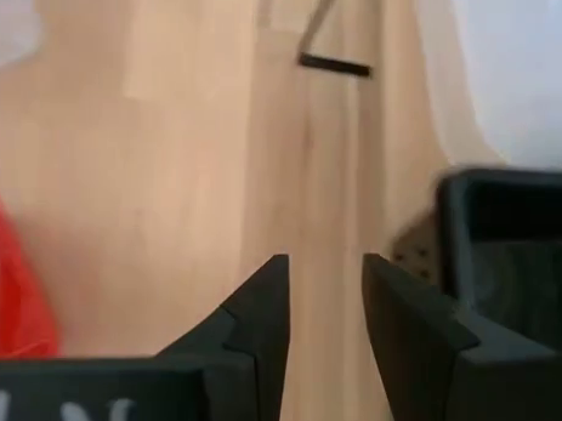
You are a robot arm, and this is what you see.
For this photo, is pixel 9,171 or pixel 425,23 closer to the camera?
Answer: pixel 9,171
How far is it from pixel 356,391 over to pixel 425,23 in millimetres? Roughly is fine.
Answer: about 353mm
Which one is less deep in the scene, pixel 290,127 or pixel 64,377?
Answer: pixel 64,377
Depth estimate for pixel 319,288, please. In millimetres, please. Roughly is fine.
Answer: about 309mm
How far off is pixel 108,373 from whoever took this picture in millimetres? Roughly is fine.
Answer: about 34mm
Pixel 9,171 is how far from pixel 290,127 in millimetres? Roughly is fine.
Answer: about 208mm
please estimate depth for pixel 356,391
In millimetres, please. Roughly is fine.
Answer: about 299mm
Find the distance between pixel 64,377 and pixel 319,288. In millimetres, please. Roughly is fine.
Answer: about 283mm
